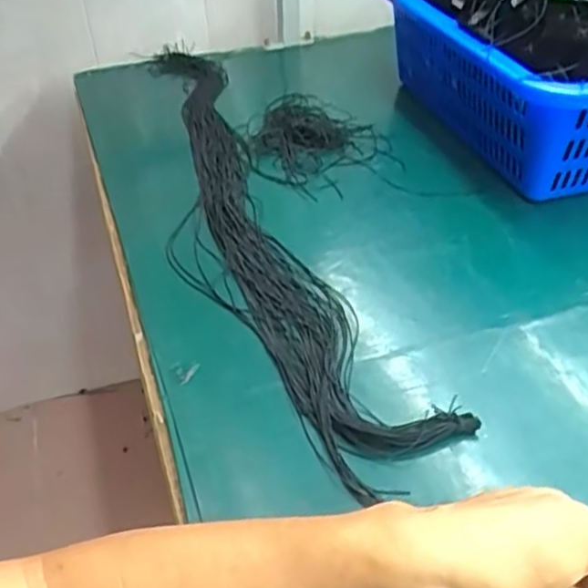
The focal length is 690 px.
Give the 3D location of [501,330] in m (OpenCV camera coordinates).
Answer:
(0.187, 0.033, 0.625)

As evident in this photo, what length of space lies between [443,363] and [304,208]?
27.6 cm

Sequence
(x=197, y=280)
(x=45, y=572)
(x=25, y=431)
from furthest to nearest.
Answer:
(x=25, y=431), (x=197, y=280), (x=45, y=572)

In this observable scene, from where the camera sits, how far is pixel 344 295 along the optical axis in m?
0.657

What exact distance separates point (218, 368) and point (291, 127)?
0.417m

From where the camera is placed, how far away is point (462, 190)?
2.674 feet

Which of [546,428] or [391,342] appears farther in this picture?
[391,342]

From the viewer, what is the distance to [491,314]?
64.3cm

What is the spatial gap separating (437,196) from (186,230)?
11.59 inches

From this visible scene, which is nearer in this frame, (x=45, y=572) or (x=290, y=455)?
(x=45, y=572)

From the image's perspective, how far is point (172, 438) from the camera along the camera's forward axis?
552 mm

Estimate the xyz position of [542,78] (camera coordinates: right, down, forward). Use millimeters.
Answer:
(242, -209, 679)

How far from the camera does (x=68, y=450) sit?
155.3cm

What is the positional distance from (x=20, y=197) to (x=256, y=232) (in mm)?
876

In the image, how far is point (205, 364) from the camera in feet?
2.019

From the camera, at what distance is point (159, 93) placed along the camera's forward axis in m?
1.125

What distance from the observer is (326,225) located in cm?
77.4

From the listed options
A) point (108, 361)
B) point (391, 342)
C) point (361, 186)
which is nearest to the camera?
point (391, 342)

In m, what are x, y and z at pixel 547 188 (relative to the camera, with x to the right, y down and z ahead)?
(0.279, -0.116, 0.766)

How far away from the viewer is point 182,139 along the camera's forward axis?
1159mm

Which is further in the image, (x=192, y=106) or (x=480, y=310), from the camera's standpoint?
(x=192, y=106)

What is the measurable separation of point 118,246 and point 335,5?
677mm

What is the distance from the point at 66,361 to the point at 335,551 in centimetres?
178.3
